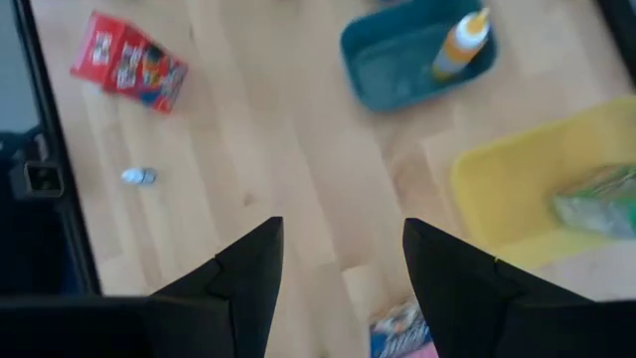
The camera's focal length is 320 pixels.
Input: Looking at the image, is the yellow-orange bottle located at column 467, row 38 situated on the gripper's left or right? Reply in plain English.
Output: Right!
Input: fingertips to the yellow-orange bottle located at column 467, row 38, forward component along the tool axis only? Reply in plain English.
Output: Roughly 9.0 inches.
Input: so is the teal bin located at column 392, row 40 left of the tool tip or what
Yes or no?
Output: no
Input: how far is the yellow-orange bottle located at column 467, row 38 off the gripper line vertically in the hand cam
Reply in plain English.
Output: 2.8 inches up relative to the gripper axis.
Input: Project the fingertip-to-teal bin located at column 392, row 40 vector onto the approach axis: how long is it? Reply in plain English.
Output: The teal bin located at column 392, row 40: 13.3 inches.
